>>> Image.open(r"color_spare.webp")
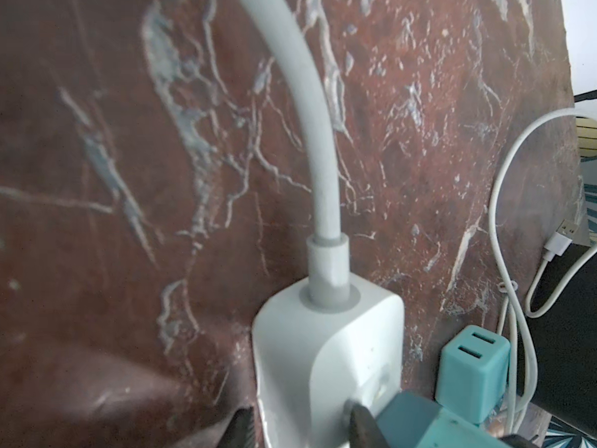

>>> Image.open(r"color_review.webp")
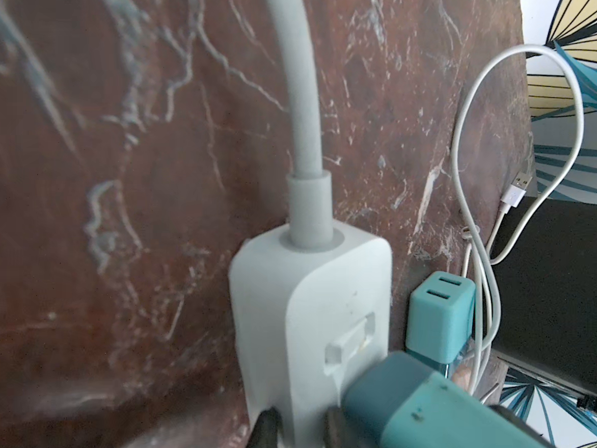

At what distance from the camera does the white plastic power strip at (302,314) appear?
0.079 meters

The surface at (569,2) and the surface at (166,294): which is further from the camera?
the surface at (569,2)

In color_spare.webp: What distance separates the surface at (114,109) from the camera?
0.064 meters

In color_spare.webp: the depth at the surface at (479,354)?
0.189 meters

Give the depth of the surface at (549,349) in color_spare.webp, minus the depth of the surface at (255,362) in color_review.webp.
0.205 meters

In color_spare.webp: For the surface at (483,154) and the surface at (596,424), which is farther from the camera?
the surface at (596,424)

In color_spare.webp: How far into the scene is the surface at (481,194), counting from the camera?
0.188 meters

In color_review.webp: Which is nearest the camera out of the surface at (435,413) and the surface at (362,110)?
the surface at (435,413)

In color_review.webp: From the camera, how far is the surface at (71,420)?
0.069 meters

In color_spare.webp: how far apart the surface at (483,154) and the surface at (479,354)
0.102 meters

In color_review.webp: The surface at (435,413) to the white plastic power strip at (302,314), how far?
0.041 meters

